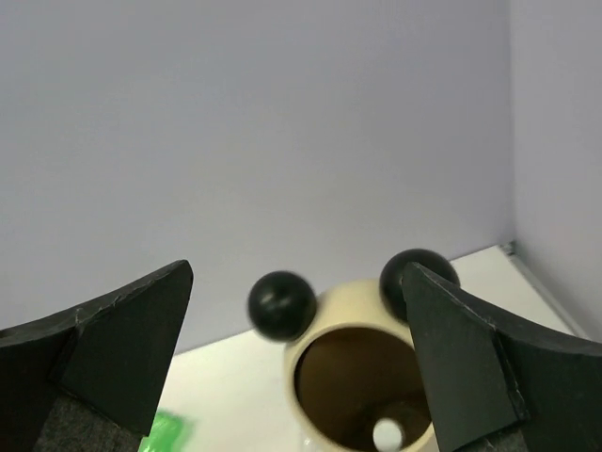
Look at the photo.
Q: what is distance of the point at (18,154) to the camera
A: 56.6 cm.
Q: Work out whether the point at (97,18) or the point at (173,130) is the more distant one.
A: The point at (173,130).
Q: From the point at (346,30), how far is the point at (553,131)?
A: 33.5 cm.
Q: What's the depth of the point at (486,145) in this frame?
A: 64.7 cm.
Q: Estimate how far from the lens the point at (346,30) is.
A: 51.9 cm.
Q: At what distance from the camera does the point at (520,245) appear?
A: 77.2 cm.
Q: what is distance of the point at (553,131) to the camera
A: 53.4 cm.
